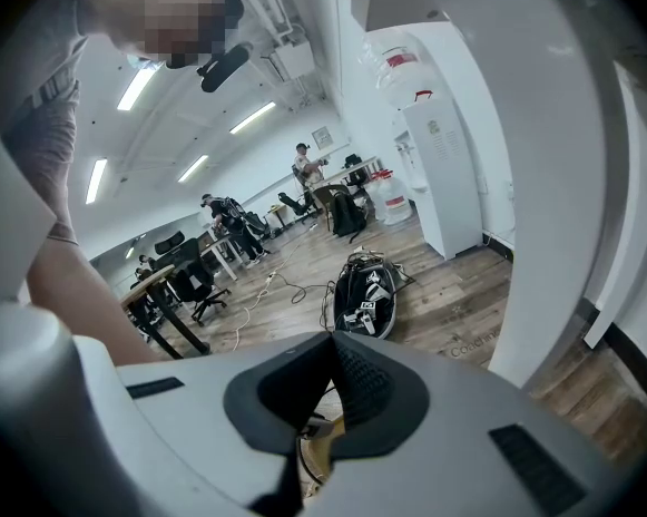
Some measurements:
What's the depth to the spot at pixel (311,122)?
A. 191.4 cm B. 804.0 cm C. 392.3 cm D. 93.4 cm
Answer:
C
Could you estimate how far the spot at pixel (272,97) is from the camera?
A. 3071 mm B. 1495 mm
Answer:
A
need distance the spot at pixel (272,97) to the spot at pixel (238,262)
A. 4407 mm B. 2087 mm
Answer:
A
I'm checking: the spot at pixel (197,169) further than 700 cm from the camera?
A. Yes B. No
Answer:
B
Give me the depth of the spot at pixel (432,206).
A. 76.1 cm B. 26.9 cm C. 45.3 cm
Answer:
A
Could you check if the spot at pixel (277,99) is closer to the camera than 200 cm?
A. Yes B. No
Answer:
B
